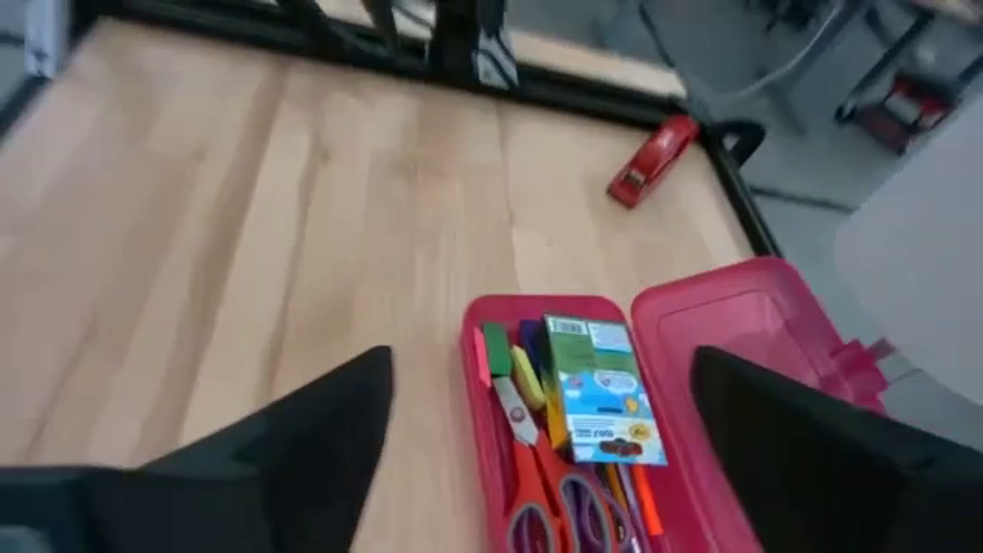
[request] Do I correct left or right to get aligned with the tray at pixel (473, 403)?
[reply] Left.
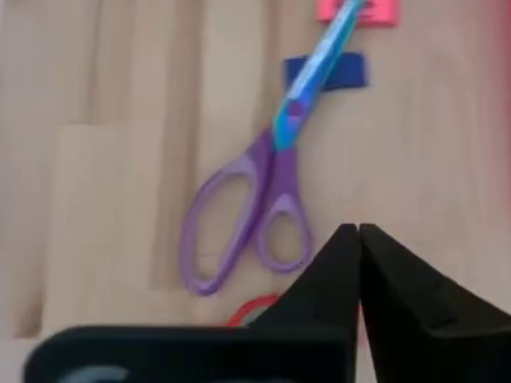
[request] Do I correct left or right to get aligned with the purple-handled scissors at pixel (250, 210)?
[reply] Left.
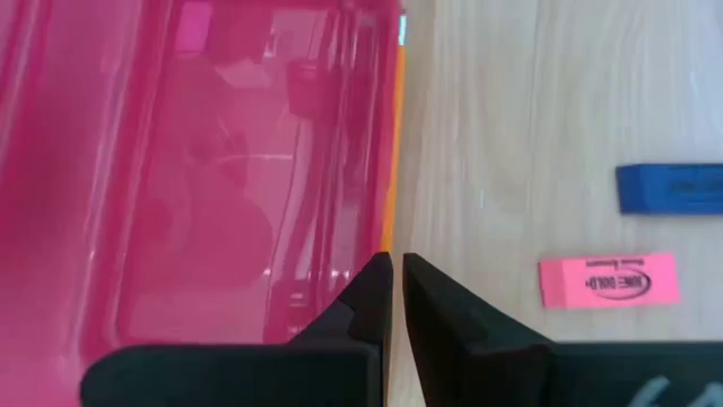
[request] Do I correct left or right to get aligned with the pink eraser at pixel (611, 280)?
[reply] Right.
